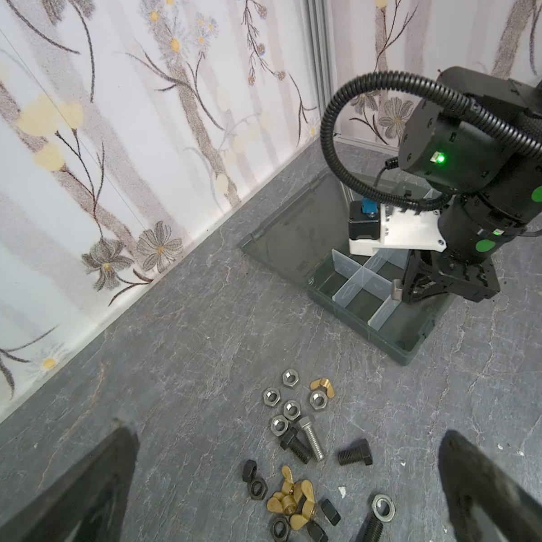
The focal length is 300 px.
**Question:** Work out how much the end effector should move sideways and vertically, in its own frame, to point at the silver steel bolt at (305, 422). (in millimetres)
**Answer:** 28 mm to the right; 272 mm down.

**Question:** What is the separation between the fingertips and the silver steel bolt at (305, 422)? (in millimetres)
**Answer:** Around 347 mm.

